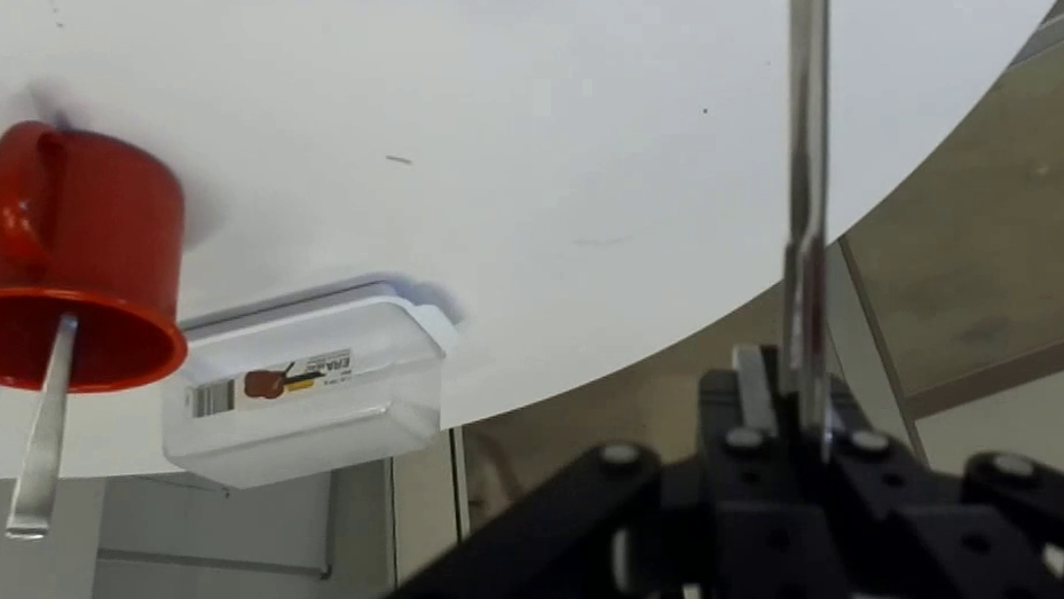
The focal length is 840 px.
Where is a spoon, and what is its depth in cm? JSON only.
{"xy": [44, 434], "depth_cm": 35.9}
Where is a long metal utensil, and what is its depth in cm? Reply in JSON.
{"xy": [808, 125], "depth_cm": 14.1}
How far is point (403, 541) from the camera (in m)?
1.806
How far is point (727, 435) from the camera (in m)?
0.134
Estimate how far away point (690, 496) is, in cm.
12.3
